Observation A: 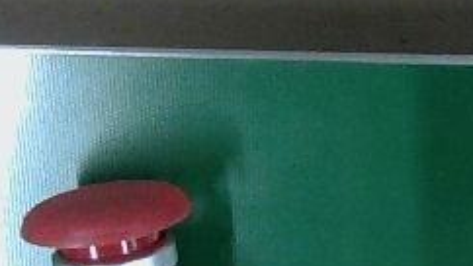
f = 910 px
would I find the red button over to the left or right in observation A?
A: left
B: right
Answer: A
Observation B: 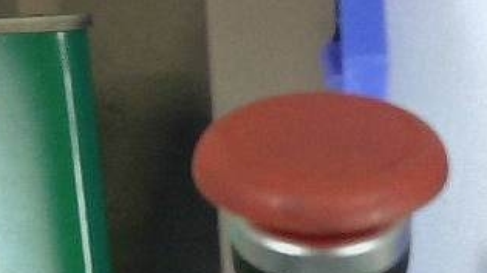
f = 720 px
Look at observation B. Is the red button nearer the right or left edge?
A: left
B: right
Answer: B
